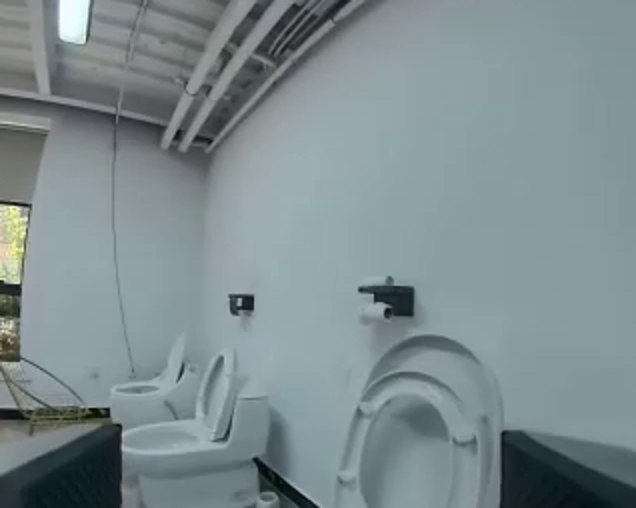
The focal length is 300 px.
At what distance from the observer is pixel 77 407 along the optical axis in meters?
1.82

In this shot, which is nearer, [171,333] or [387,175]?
[387,175]

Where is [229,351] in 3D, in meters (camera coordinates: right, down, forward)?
(-0.432, 0.468, 1.372)

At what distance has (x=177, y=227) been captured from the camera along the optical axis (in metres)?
2.59

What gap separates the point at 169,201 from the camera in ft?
8.45

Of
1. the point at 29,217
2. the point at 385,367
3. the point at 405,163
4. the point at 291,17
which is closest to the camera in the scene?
the point at 385,367

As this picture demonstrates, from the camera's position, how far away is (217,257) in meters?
2.36

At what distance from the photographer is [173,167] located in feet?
8.64

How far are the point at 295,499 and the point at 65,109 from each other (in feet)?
11.31

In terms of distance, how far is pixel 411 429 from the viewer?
0.64m

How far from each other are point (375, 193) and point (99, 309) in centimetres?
231.0

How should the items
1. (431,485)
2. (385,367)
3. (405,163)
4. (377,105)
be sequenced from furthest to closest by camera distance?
1. (377,105)
2. (405,163)
3. (385,367)
4. (431,485)

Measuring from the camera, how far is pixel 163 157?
8.493ft

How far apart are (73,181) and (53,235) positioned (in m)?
0.49

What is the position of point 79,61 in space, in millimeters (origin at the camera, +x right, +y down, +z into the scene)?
(-1812, -1555, 1753)

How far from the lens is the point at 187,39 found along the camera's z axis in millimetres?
1808

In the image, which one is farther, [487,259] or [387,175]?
[387,175]

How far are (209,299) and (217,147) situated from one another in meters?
1.41

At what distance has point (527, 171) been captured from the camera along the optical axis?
730 mm

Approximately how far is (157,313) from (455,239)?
2408 mm

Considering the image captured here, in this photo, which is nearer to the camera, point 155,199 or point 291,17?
point 291,17

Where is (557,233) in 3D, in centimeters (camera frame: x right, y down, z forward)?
(60.0, -6.4, 65.4)

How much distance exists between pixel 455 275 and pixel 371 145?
633mm
